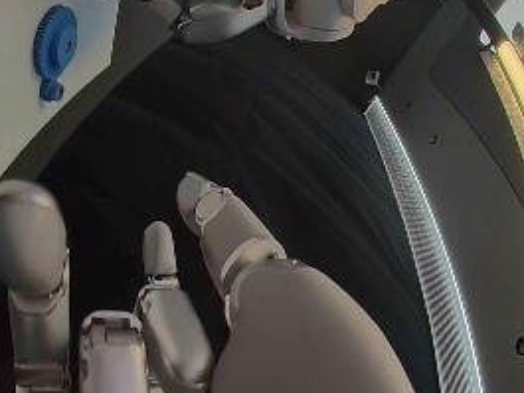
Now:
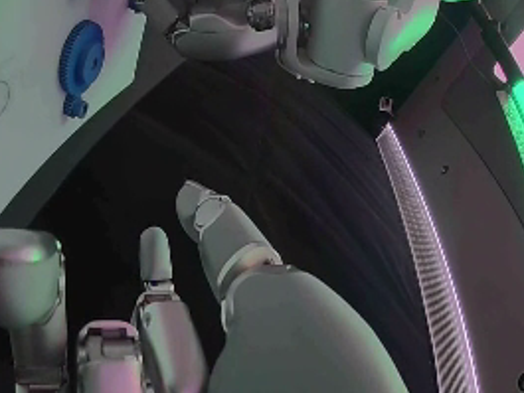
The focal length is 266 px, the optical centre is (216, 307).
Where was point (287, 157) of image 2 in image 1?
[274, 134]
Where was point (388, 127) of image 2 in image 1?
[376, 100]
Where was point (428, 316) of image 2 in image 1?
[422, 285]
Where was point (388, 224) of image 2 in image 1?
[379, 196]
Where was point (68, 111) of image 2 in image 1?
[44, 95]
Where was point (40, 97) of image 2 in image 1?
[16, 83]
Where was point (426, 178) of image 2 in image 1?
[416, 149]
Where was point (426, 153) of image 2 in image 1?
[415, 124]
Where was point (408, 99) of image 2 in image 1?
[395, 71]
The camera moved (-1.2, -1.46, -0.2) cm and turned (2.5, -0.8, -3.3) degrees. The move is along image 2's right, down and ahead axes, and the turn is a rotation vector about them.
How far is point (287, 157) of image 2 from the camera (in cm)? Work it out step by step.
Same point in image 1: (274, 134)
Lens distortion: too large to triangulate
Estimated depth ~ 122.9 cm
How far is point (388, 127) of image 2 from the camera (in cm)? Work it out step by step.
Same point in image 1: (376, 100)
Lens distortion: too large to triangulate
Estimated depth ~ 234.8 cm
